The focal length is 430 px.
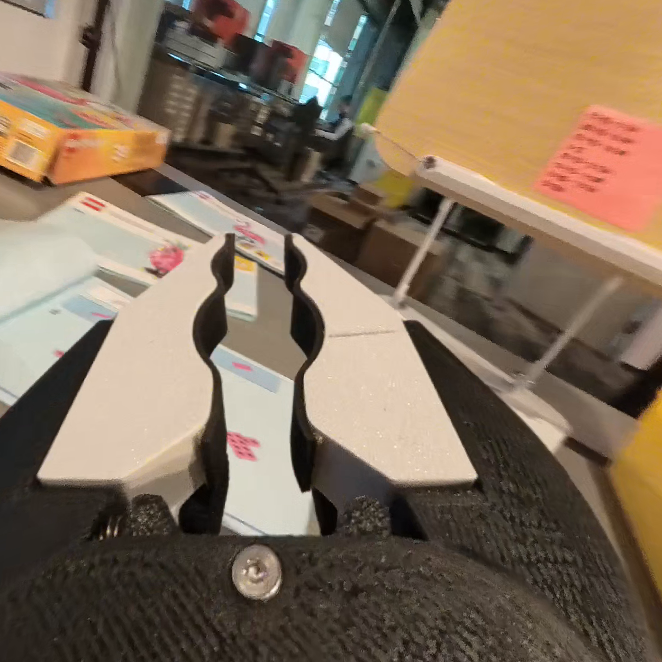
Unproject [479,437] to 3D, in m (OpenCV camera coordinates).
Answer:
(0.023, 0.016, 0.078)

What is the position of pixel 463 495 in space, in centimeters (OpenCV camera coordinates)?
(1.8, 2.3, 7.0)

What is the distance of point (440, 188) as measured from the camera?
39.6cm

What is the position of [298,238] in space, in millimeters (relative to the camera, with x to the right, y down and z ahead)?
(-11, -28, 124)

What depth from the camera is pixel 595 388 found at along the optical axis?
10.356ft

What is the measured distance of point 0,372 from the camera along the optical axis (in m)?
0.191

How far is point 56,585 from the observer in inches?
1.92

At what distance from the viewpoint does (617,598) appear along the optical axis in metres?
0.062

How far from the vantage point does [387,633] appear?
5.2cm

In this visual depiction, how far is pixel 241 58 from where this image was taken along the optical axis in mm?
3783

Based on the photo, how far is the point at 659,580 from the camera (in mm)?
313

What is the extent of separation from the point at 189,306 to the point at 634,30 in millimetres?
440

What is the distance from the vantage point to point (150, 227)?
0.404m

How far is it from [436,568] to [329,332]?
0.156 ft

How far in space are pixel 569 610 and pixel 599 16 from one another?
0.459 m
